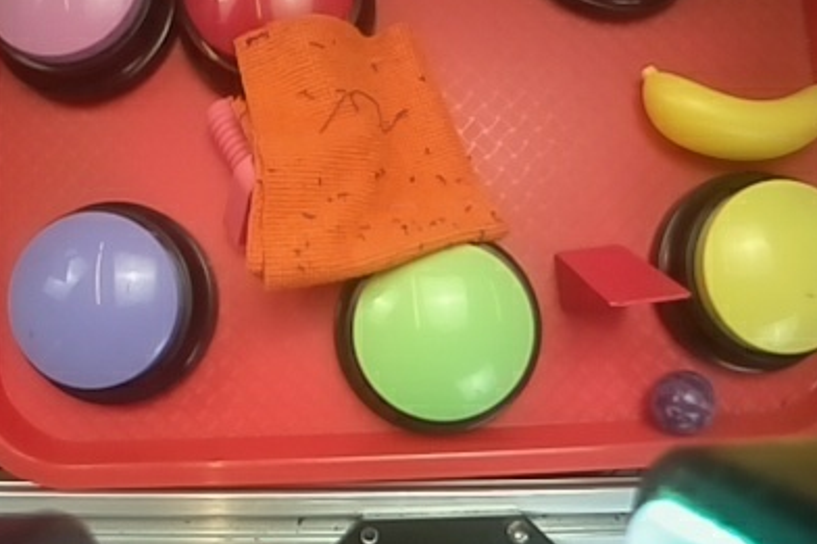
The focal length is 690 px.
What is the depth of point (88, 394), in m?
0.275
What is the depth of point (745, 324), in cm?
26.6
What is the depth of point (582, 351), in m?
0.293
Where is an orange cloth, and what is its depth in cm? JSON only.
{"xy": [363, 149], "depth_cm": 26.0}
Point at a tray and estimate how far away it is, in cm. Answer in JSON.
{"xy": [434, 432], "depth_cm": 27.8}
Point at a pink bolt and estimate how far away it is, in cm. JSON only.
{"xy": [234, 163], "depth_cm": 27.7}
